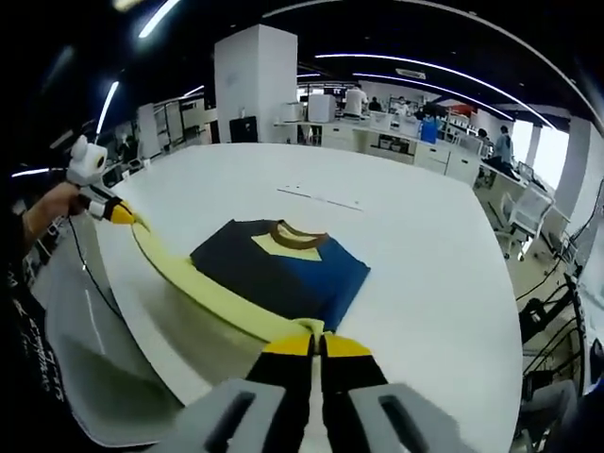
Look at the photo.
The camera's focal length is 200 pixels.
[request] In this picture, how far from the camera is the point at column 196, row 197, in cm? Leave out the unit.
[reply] 60.4
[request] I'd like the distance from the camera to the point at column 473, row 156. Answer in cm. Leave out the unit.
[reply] 171.8
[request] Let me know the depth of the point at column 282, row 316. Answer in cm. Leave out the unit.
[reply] 28.1
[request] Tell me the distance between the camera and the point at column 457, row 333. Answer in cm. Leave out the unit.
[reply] 24.0
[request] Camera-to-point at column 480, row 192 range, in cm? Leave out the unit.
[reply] 286.1
